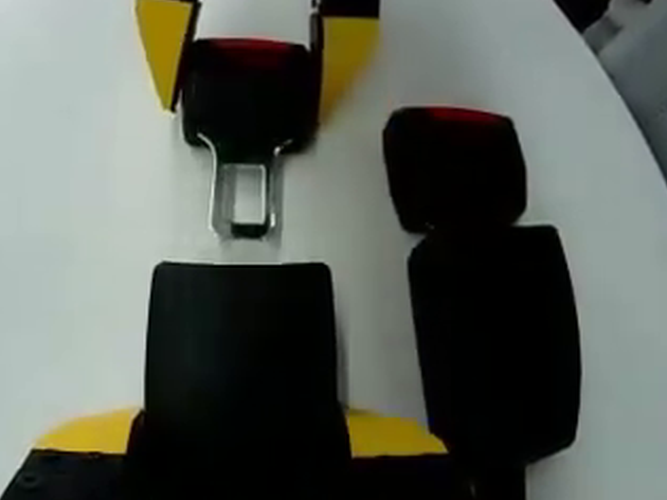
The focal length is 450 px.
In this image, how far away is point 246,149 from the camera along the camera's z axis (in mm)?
165

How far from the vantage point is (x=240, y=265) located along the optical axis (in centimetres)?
12.1

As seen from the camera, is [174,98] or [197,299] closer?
[197,299]

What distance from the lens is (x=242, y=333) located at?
0.369 feet

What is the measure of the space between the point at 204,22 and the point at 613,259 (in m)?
0.240

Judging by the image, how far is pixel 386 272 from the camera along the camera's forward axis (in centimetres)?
16.3

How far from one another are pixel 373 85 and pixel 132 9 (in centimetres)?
14.3

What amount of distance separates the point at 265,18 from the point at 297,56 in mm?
70

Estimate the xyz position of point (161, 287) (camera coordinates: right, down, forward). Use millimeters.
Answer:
(-45, 11, 114)

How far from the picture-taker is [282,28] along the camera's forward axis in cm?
21.5

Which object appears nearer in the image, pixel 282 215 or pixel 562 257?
pixel 562 257

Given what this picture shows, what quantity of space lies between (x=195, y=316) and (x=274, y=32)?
6.49 inches

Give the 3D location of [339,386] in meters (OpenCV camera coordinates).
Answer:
(0.003, 0.044, 0.142)

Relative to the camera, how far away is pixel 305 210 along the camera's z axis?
6.62 inches

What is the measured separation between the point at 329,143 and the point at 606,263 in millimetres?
143

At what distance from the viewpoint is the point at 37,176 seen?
0.501 ft

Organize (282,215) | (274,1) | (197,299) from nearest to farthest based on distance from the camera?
(197,299) → (282,215) → (274,1)

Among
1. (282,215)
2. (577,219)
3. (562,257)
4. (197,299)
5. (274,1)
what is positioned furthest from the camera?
(274,1)

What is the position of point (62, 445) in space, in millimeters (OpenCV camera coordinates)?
(-55, 45, 78)

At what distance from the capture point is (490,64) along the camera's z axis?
0.760 ft

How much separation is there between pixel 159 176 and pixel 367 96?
4.01 inches

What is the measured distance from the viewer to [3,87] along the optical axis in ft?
0.555

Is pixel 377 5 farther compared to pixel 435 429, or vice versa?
pixel 377 5
